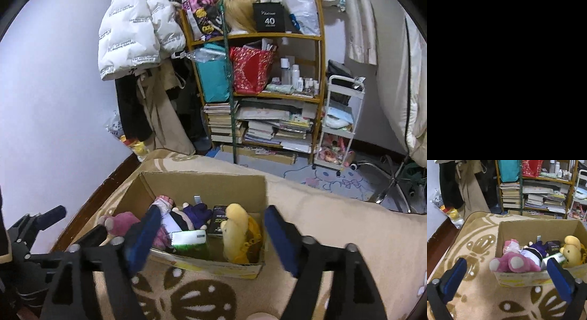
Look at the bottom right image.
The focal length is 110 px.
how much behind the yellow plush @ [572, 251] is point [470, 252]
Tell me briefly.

In this image, point [470, 252] is behind the yellow plush @ [572, 251] by roughly 0.132 m.

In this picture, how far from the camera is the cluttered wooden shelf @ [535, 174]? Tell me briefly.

The camera sees the cluttered wooden shelf @ [535, 174] at a depth of 0.742 m.

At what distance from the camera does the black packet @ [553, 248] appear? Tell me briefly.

The black packet @ [553, 248] lies at roughly 0.307 m from the camera.

